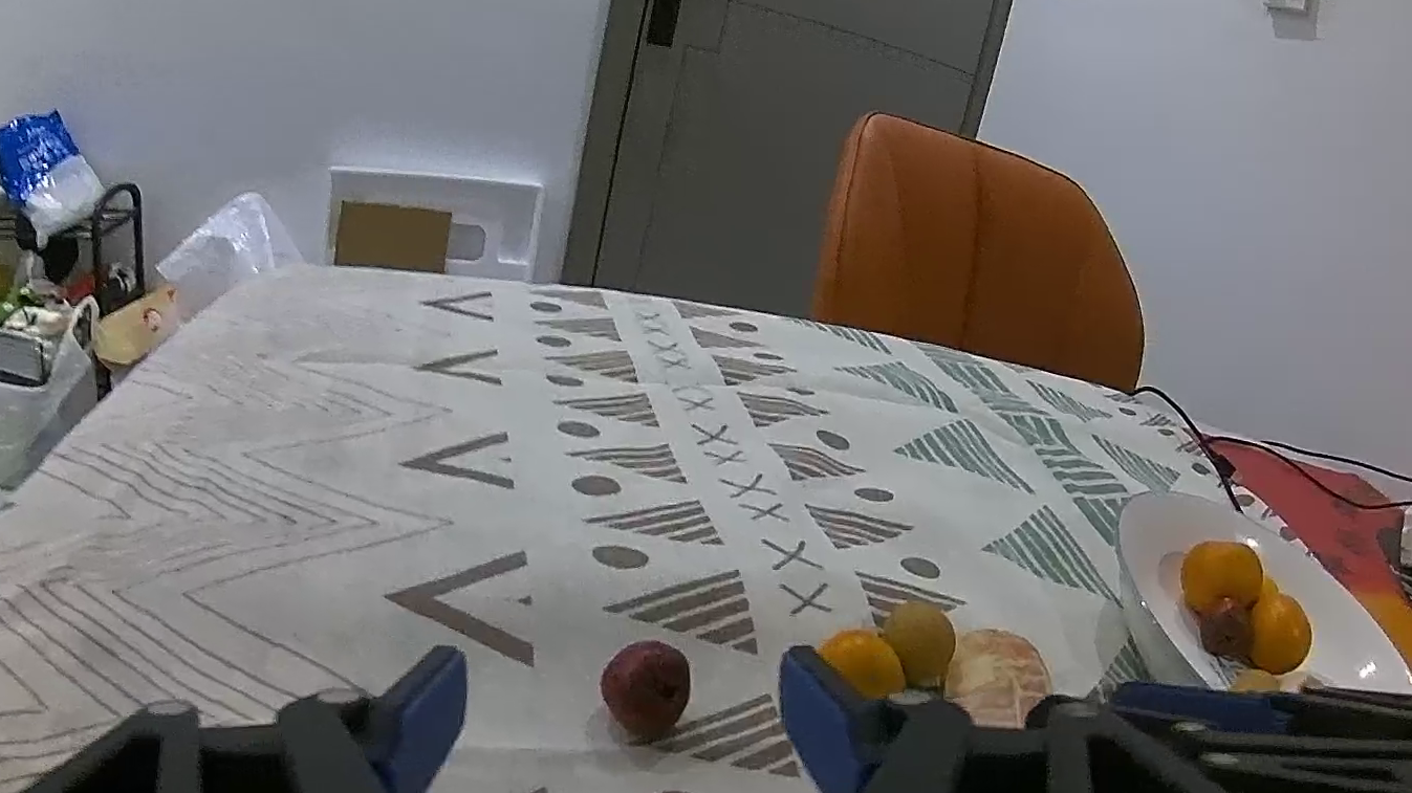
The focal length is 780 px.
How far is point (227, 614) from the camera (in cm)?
20.5
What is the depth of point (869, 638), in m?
0.229
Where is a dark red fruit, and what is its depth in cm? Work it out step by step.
Pixel: (648, 677)
Opposite edges: (613, 717), (683, 655)
Span in pixels = sqrt((683 - 613)^2 + (717 - 655)^2) = 94 px
Actual span: about 2.5 cm
Distance from the camera = focal length * actual span / span in pixels = 780 * 2.5 / 94 = 20.7 cm
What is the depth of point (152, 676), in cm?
18.0
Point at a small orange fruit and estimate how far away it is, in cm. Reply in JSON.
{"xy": [1213, 569], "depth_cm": 28.1}
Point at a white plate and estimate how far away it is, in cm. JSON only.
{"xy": [1155, 564], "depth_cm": 30.4}
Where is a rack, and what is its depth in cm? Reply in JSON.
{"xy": [118, 210], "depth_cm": 140.8}
